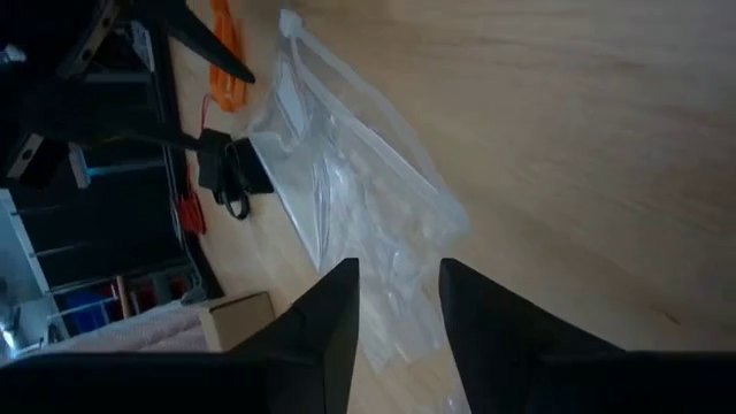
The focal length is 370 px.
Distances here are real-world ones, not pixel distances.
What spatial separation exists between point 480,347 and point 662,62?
72 millimetres

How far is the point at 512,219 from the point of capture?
0.112 m

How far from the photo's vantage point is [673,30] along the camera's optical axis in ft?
0.246

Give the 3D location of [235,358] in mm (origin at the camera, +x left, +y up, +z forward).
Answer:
(13, -14, 35)

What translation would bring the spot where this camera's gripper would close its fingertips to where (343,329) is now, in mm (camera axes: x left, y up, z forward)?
(16, -5, -34)

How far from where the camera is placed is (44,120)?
18.3cm

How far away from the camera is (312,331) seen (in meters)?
0.064

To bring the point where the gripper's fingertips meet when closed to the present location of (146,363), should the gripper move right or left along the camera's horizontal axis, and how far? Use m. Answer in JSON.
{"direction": "left", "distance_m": 0.031}

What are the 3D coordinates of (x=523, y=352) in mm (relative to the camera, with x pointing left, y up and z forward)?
(-26, -24, 63)

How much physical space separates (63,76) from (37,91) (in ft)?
0.054

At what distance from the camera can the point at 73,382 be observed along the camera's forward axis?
3.5 cm

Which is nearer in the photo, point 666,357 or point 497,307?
point 666,357

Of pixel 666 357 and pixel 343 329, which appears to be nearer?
pixel 666 357

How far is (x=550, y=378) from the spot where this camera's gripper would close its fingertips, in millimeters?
56

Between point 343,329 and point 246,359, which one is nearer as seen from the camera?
point 246,359

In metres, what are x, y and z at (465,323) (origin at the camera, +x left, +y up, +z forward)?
(-0.023, -0.027, 0.089)

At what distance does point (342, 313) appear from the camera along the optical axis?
7.4 cm

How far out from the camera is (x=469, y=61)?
11.3cm

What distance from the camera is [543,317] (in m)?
0.069

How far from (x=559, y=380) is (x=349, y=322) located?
0.044m

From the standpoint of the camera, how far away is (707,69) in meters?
0.072

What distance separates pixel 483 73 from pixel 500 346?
78 mm
